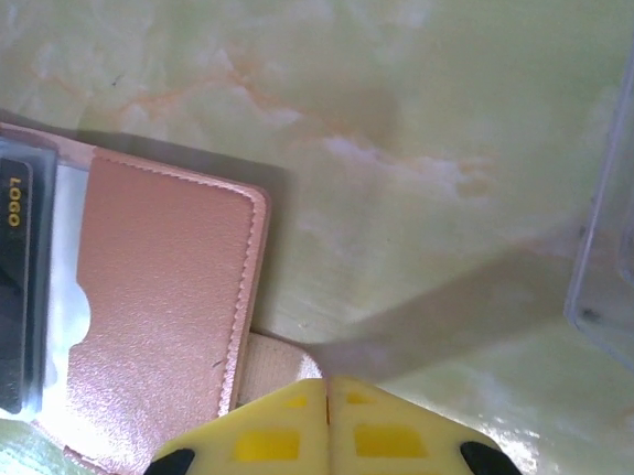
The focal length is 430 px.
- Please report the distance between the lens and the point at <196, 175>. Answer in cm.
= 11.8
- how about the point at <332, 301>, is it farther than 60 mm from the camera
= yep
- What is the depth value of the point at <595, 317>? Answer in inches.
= 3.8
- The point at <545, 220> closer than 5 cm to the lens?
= nope
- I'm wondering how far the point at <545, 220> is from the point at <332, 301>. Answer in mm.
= 55
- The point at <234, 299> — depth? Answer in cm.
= 11.8
